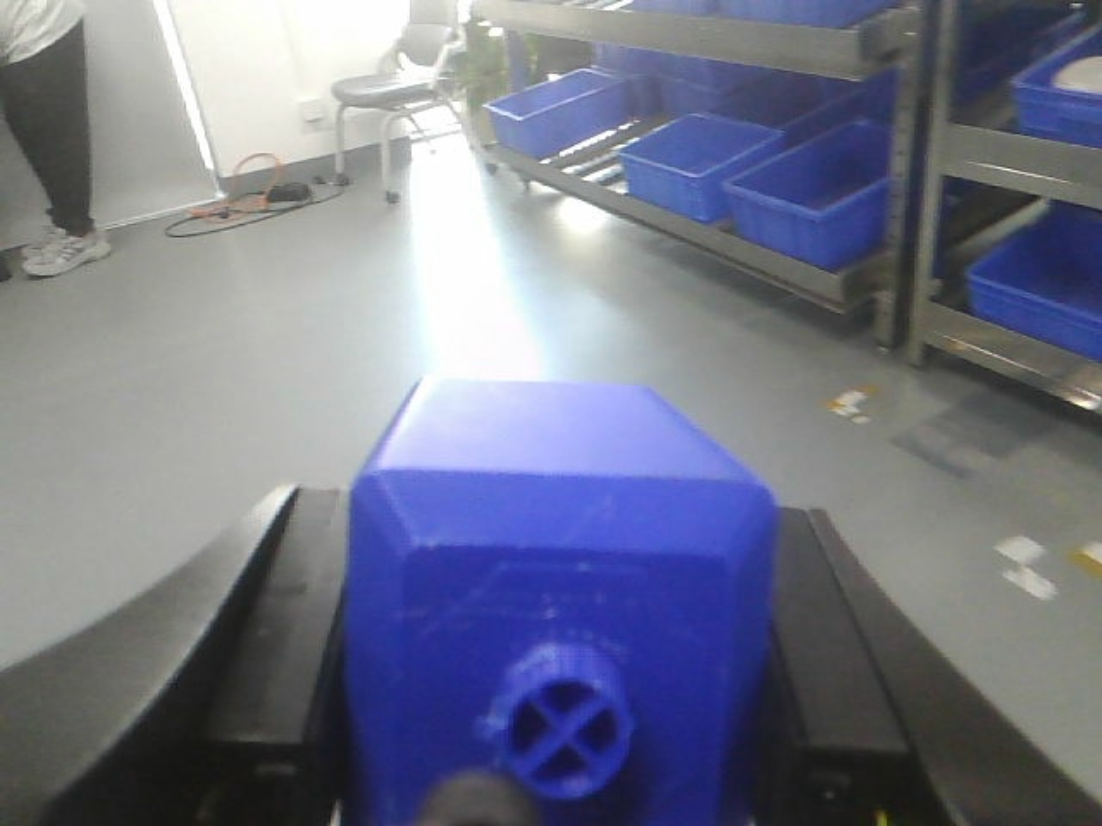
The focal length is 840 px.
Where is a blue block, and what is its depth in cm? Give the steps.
Pixel: (560, 551)
Endpoints: (346, 603), (768, 603)
Size in the image = 768 - 346 = 422 px
True size: about 4.1 cm
Distance = focal length * true size / size in the image = 840 * 4.1 / 422 = 8.2 cm
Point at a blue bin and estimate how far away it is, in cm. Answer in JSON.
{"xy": [786, 219], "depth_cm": 202.4}
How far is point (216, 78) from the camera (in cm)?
362.0
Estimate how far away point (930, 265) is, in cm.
184.8
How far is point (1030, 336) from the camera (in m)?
1.704
